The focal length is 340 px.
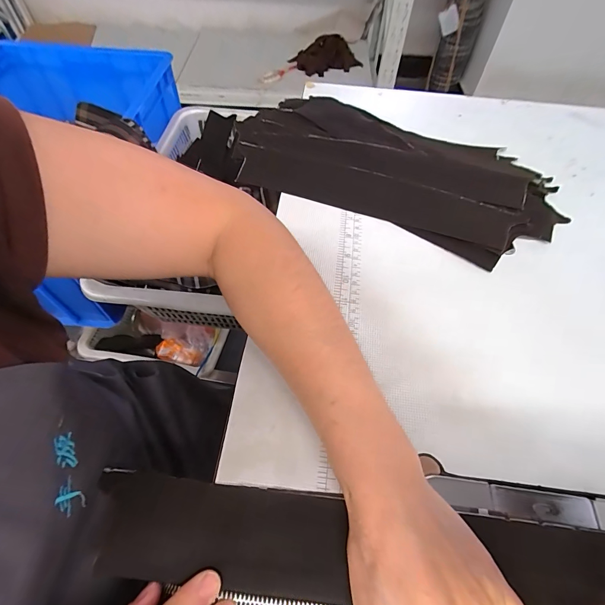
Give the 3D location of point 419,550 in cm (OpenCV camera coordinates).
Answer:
(6.0, 12.6, 17.4)

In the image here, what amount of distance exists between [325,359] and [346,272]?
5.07 inches

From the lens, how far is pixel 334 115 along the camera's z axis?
0.40 metres

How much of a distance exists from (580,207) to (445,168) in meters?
0.16

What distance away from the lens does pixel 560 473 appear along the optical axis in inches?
8.99

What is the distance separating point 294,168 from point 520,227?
242mm

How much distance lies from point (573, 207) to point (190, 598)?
0.48 metres

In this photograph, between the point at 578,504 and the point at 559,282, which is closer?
the point at 578,504

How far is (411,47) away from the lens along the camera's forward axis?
7.540 feet

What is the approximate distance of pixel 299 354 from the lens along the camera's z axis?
210mm

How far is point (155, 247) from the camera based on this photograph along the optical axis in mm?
204

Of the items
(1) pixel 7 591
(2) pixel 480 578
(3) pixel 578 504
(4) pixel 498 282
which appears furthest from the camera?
(4) pixel 498 282

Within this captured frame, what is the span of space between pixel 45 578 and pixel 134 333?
0.86 meters

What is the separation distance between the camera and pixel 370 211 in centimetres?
35.1

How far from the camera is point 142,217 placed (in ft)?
0.64

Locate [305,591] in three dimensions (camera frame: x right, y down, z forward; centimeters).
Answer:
(0.2, 16.1, 19.1)

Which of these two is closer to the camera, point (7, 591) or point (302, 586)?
point (7, 591)

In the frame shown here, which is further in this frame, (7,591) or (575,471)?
(575,471)

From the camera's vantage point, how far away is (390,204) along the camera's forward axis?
34.9 centimetres

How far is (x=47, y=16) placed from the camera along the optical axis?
1927 mm

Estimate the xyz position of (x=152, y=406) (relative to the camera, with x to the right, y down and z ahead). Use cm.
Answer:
(-16.1, 11.1, 36.7)

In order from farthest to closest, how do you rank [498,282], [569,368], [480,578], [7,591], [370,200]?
[370,200] > [498,282] > [569,368] > [480,578] > [7,591]

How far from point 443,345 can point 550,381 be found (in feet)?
0.27
